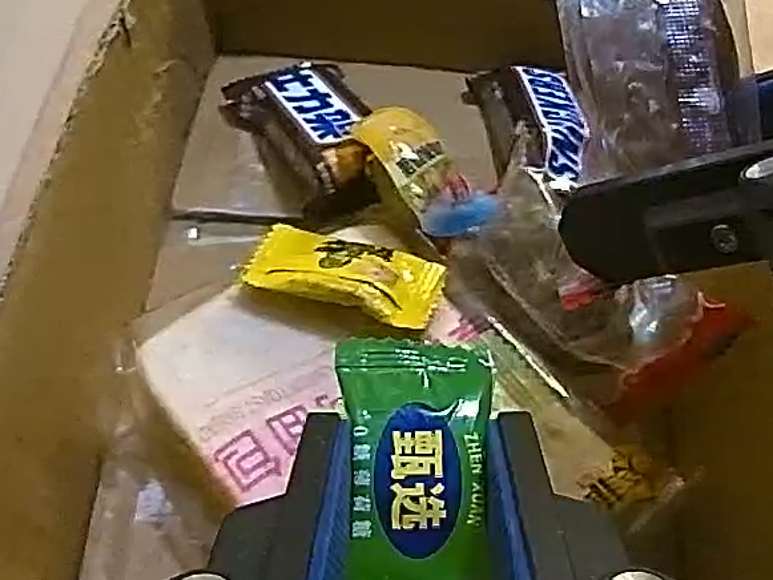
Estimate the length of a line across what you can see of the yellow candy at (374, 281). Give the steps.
True span ≈ 4.7 cm
Edge pixels: (257, 248), (439, 300)
Span in the image = √((439 − 257)² + (300 − 248)²) = 189 px
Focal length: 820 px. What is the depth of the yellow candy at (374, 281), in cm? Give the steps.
Distance from the camera = focal length × true span ÷ span in the image = 820 × 4.7 ÷ 189 = 20.4 cm
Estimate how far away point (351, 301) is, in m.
0.185
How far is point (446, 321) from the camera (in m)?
0.195
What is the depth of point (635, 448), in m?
0.177
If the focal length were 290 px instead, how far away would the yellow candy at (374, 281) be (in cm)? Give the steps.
Distance from the camera = focal length × true span ÷ span in the image = 290 × 4.7 ÷ 189 = 7.2 cm
